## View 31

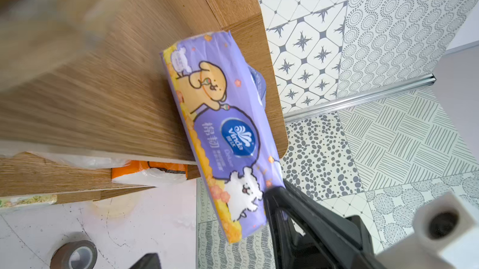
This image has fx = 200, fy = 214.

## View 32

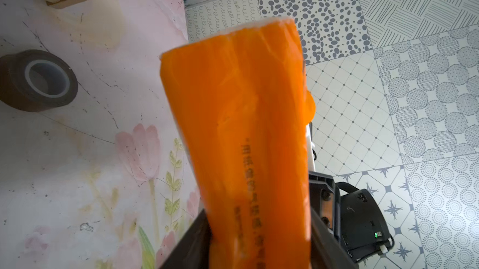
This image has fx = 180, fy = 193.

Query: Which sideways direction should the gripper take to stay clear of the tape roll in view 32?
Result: Right.
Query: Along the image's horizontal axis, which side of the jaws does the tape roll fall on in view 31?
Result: Left.
